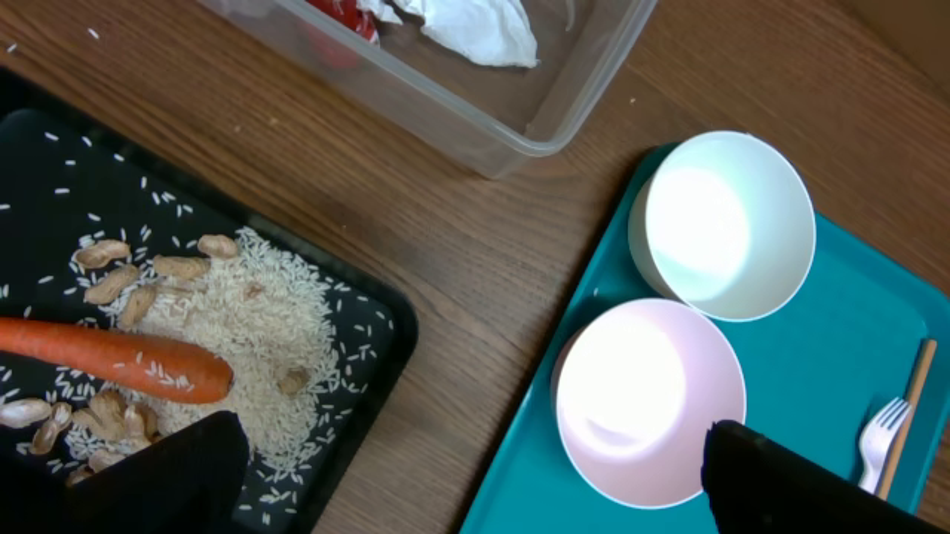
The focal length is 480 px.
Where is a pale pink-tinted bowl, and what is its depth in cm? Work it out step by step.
Position in the image: (641, 472)
Edge pixels: (592, 486), (698, 311)
Size in the image = sqrt((698 - 592)**2 + (486 - 311)**2) = 205 px
Physical size ~ 12.2 cm
Distance = focal length * physical size / size in the image = 480 * 12.2 / 205 = 28.6 cm
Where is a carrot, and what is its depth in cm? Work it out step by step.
Position in the image: (97, 350)
Edge pixels: (108, 380), (119, 334)
Size in the image = sqrt((119 - 108)**2 + (380 - 334)**2) = 47 px
Physical size ~ 2.4 cm
Distance = focal length * physical size / size in the image = 480 * 2.4 / 47 = 24.5 cm
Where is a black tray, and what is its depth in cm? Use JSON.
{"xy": [45, 221], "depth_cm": 26.6}
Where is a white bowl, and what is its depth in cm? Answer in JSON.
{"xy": [720, 236], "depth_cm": 34.7}
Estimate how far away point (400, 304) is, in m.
0.298
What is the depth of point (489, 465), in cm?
30.7
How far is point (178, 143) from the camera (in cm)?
28.6
